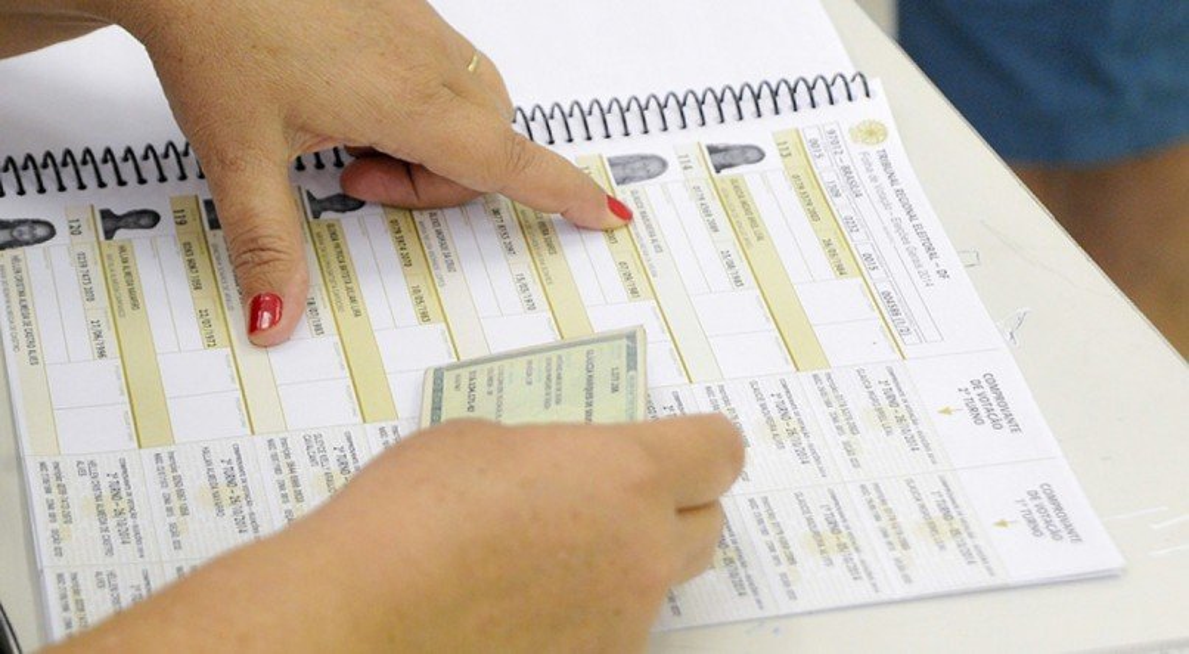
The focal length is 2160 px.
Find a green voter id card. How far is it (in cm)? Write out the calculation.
Location: (545, 383)
Edge pixels: (424, 397), (642, 374)
Size in pixels = √((642 − 424)² + (397 − 374)²) = 219 px
Physical size ≈ 6.1 cm
Depth = focal length × physical size / size in pixels = 2160 × 6.1 / 219 = 60.2 cm
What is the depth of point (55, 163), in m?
0.682
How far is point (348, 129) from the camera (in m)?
0.663
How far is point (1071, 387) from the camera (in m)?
0.617
